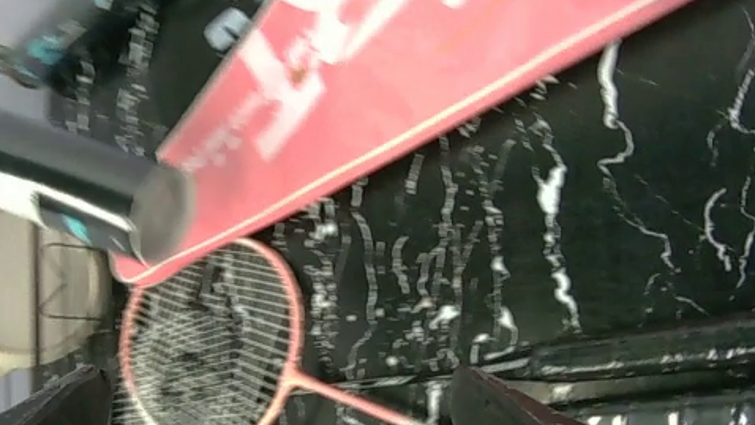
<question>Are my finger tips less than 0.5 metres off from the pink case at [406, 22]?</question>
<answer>Yes.</answer>
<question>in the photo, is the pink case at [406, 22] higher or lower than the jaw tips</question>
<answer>Higher.</answer>
